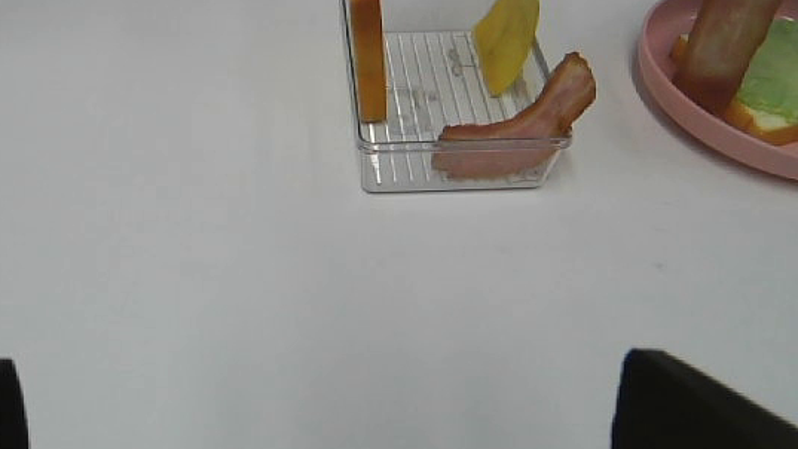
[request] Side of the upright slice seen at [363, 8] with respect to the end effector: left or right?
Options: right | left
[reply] right
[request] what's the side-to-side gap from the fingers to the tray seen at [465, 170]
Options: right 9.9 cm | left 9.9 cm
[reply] right 9.9 cm
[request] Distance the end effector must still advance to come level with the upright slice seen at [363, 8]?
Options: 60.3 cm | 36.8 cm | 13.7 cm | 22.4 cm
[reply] 36.8 cm
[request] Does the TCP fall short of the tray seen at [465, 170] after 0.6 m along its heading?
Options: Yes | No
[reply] No
